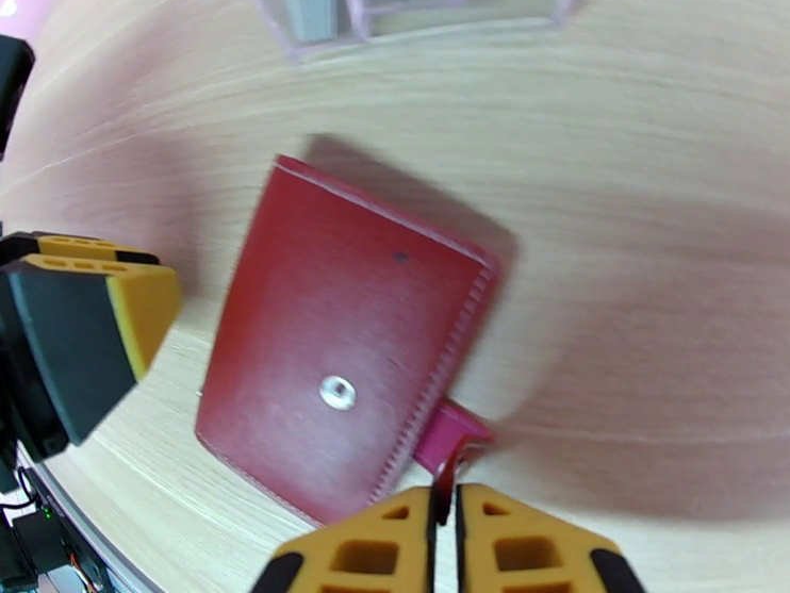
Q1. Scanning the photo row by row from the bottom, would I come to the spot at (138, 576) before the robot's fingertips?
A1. yes

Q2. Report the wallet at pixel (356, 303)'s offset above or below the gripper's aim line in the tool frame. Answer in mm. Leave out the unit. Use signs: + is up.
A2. 27

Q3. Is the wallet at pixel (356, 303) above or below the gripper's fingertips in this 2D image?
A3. above

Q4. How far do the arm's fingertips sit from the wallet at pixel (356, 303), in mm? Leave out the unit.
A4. 55

